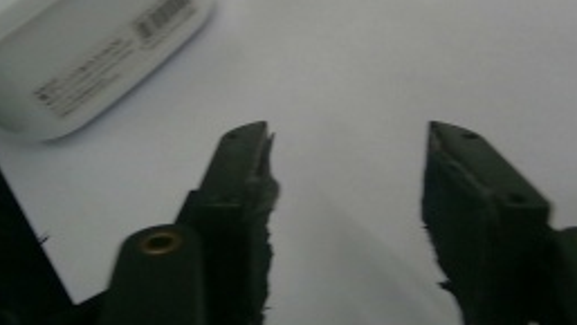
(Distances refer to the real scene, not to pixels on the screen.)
The Euclidean distance from the spot at pixel (140, 133) to the spot at pixel (544, 200) measures 15 cm.
The camera is separated from the spot at pixel (250, 308) by 8 cm.
Between the spot at pixel (555, 39) and the spot at pixel (61, 198), the distance is 19 cm.
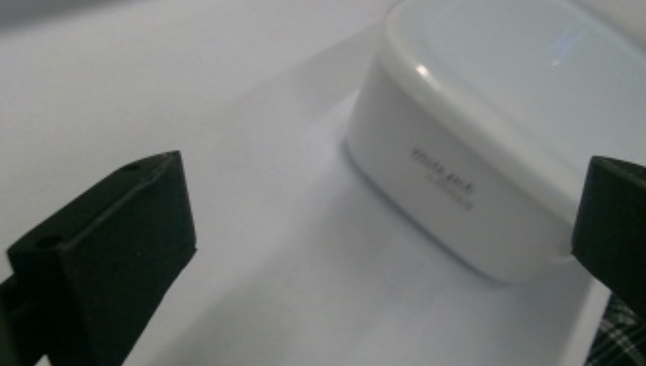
The Euclidean distance from the spot at pixel (454, 291) to the spot at pixel (261, 78) measures 13 cm.
The camera is separated from the spot at pixel (261, 78) by 20 cm.
Between the spot at pixel (189, 135) and the spot at pixel (0, 257), the distance is 7 cm.
